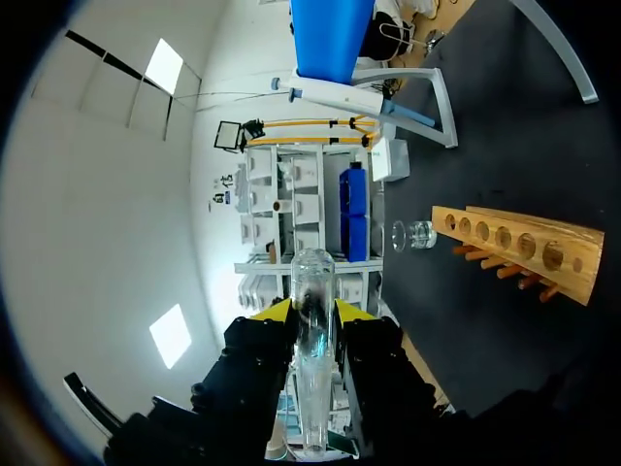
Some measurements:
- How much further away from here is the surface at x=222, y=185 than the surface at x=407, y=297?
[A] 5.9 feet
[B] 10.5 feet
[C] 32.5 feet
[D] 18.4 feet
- A
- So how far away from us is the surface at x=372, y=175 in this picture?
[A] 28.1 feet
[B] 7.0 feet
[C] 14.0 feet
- B
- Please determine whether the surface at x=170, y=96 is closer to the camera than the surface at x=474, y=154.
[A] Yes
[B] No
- B
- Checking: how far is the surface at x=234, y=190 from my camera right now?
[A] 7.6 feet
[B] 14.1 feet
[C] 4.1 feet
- A
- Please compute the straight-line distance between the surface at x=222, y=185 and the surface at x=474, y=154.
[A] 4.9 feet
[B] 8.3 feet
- B
